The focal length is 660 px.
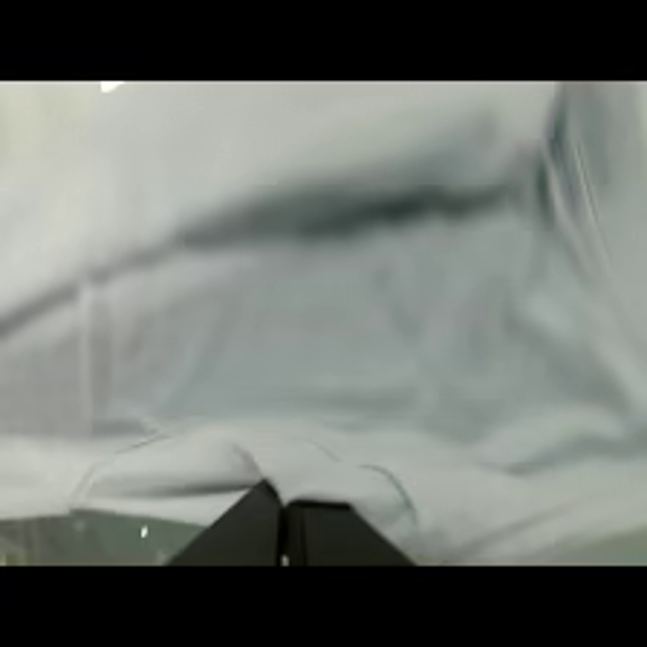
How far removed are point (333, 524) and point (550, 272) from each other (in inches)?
6.19

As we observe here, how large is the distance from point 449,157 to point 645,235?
3.26 inches

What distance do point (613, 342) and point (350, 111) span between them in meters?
0.148

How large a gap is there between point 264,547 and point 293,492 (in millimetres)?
36

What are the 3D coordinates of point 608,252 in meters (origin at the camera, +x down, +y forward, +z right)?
(-0.038, 0.239, 0.118)

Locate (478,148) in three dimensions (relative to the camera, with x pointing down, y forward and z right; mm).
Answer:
(-85, 268, 80)

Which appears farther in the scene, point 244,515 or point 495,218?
point 495,218

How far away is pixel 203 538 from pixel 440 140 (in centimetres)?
20.3

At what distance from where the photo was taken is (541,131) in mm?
250

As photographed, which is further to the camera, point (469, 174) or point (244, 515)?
point (469, 174)

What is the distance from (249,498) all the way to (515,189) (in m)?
0.171

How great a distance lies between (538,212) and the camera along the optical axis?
257 mm

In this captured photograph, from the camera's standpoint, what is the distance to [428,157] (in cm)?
27.8

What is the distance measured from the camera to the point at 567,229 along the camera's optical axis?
250 mm

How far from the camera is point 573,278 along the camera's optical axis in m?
0.251

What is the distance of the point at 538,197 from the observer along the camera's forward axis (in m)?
0.256

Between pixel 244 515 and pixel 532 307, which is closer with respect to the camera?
pixel 244 515

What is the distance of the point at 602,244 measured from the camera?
241 mm

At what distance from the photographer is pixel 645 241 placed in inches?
9.04

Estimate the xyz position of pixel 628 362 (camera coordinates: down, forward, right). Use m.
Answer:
(0.001, 0.241, 0.126)

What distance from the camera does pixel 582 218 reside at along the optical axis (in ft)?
0.804
